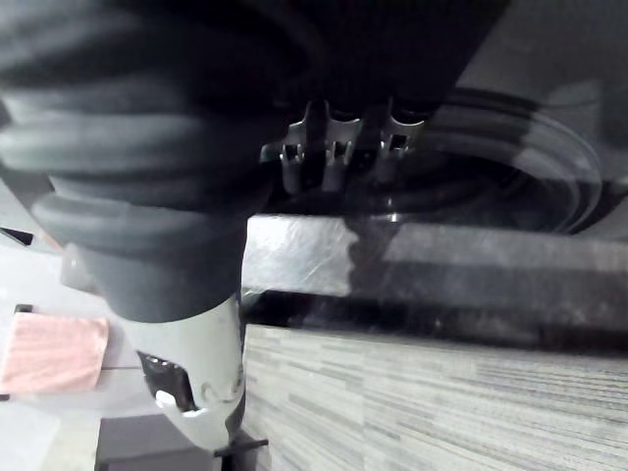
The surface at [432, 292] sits 129 millimetres from the camera.
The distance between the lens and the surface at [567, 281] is 111 millimetres.
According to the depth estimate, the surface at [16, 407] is 1090 millimetres from the camera.
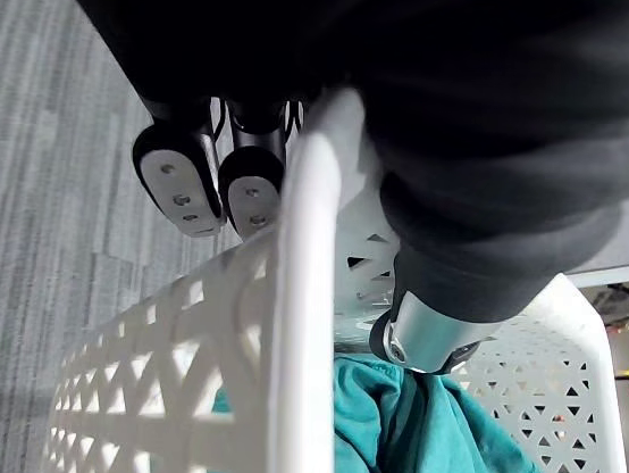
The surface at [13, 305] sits 500 millimetres from the camera.
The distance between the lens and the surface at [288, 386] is 48 millimetres.
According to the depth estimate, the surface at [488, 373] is 231 millimetres from the camera.
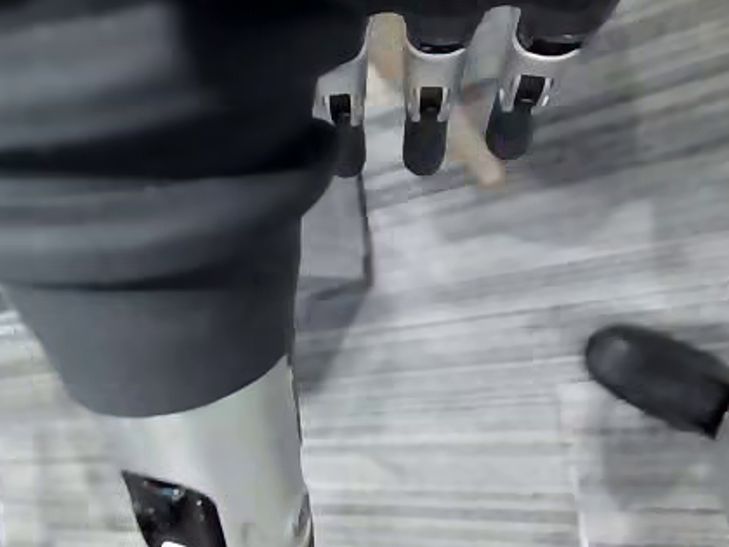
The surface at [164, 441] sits 84 millimetres from the camera.
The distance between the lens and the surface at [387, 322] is 622 millimetres.
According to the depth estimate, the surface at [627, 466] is 518 millimetres from the camera.
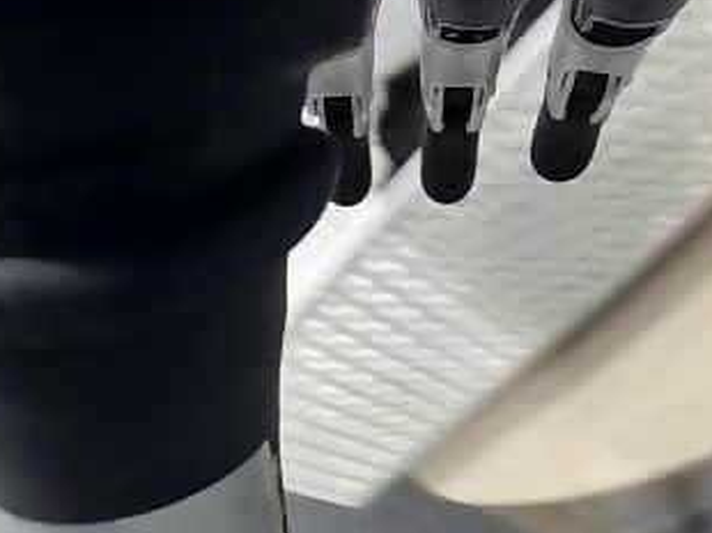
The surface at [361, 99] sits 158 millimetres from the camera.
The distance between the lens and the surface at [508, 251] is 317 millimetres.
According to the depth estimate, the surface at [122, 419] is 61 millimetres from the camera.
